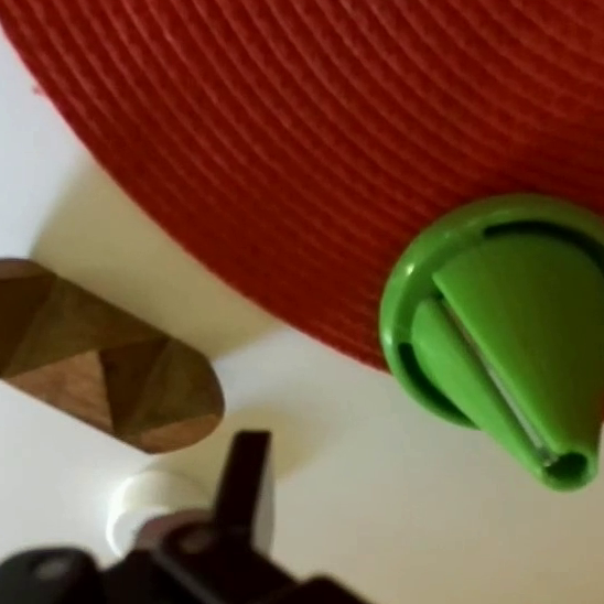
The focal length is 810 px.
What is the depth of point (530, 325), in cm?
18.3
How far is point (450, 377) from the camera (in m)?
0.200
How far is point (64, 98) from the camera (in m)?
0.195
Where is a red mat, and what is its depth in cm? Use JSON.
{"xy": [251, 115], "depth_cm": 19.8}
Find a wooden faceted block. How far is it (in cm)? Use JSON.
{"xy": [86, 355], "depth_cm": 20.8}
